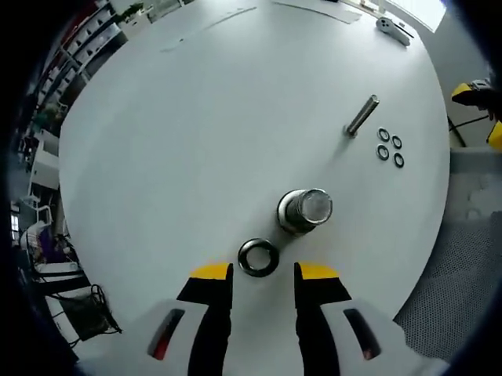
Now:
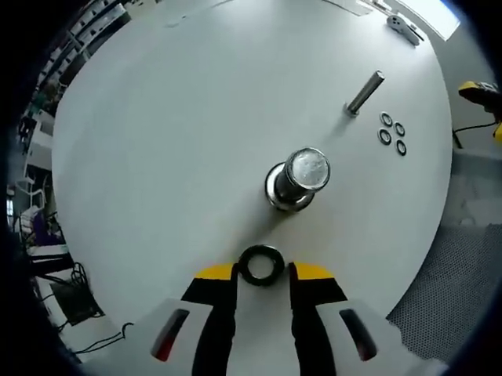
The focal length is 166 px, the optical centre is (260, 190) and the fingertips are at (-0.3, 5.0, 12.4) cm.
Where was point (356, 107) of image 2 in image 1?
[354, 129]
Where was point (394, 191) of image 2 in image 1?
[394, 202]
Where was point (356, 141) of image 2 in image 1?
[355, 160]
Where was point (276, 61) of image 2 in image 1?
[274, 86]
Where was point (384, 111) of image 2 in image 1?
[381, 127]
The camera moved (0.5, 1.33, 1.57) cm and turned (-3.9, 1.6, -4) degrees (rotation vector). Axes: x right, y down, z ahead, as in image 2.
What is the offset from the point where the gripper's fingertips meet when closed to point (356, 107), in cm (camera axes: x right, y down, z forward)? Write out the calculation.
Same point in image 1: (354, 129)
Lens distortion: too large to triangulate
Estimated depth ~ 12.9 cm
Right of the camera ~ 9.4 cm
Down from the camera ~ -8.1 cm
Offset = (right, down, depth) - fingertips = (9.4, -8.1, 12.9) - (-0.3, 5.0, 12.4) = (9.7, -13.1, 0.5) cm
Would the fingertips close on that exact spot? no
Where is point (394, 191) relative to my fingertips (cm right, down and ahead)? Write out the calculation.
Same point in image 1: (394, 202)
Lens distortion: too large to triangulate
Estimated depth ~ 13.0 cm
Right of the camera ~ 13.8 cm
Down from the camera ~ 0.1 cm
Offset = (right, down, depth) - fingertips = (13.8, 0.1, 13.0) - (-0.3, 5.0, 12.4) = (14.1, -4.9, 0.6) cm
Would the fingertips close on that exact spot? no
